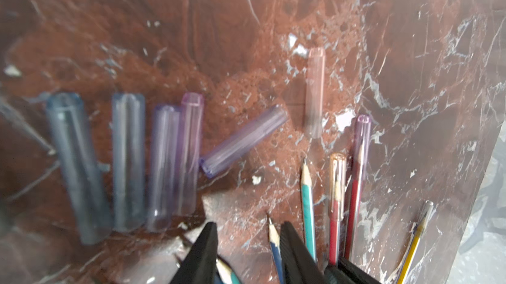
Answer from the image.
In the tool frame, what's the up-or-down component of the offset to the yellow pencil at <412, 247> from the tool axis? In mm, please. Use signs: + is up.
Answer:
-177
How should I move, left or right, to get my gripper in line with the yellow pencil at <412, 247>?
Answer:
right
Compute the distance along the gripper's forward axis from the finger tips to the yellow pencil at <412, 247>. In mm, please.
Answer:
104
